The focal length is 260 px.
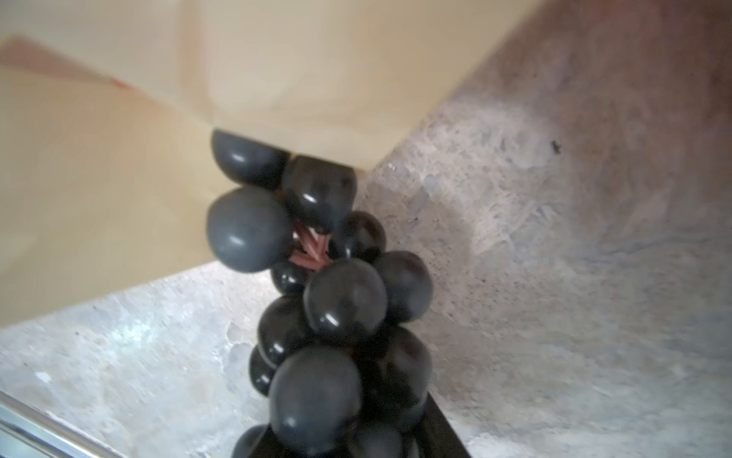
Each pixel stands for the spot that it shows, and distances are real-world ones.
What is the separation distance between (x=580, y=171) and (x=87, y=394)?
238mm

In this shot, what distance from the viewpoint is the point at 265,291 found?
4.15 inches

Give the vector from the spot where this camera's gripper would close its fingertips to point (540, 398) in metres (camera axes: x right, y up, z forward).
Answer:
(0.072, -0.008, 0.006)

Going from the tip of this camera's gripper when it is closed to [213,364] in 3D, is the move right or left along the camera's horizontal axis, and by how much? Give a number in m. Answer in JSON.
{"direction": "left", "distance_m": 0.067}

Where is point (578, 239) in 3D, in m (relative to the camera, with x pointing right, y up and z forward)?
(0.074, 0.000, 0.085)

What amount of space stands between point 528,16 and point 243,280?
0.122m

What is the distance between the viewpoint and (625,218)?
0.267ft

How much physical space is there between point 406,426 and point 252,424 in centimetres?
9.5

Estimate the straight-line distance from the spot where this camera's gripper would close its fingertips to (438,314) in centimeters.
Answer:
3.9

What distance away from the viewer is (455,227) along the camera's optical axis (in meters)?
0.089

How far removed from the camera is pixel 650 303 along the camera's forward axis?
8.7cm

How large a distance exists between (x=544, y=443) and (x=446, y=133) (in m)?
0.124

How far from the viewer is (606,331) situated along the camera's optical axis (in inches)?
3.59

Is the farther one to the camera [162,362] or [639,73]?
[162,362]

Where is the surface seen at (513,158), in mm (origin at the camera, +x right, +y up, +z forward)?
(50, 24, 81)

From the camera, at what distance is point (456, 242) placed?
9.0cm

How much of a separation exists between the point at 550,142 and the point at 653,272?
5.4 centimetres

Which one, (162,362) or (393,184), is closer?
(393,184)

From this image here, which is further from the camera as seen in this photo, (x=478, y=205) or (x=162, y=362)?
(x=162, y=362)

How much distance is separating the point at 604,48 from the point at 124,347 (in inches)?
8.37

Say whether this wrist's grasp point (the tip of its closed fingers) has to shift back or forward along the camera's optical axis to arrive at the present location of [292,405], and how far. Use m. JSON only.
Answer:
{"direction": "back", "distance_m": 0.042}

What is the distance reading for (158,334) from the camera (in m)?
0.118

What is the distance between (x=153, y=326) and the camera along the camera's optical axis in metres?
0.118

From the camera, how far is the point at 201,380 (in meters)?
0.122

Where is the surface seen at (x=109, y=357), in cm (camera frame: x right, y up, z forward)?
(-12.2, -5.4, 12.6)
